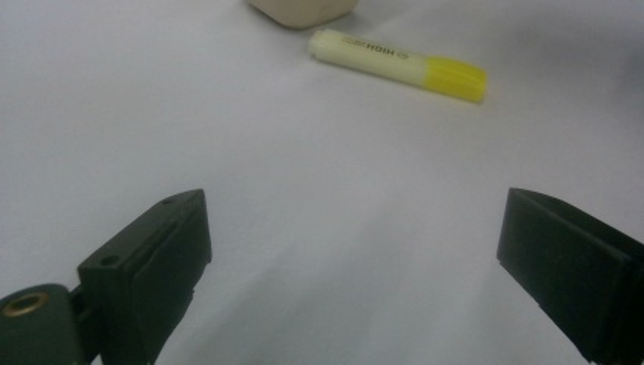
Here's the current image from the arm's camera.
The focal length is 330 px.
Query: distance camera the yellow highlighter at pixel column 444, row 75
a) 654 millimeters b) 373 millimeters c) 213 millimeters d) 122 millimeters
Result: c
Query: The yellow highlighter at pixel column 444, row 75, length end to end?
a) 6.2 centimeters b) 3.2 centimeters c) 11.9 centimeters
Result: c
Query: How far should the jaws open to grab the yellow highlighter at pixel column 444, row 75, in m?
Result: 0.019 meters
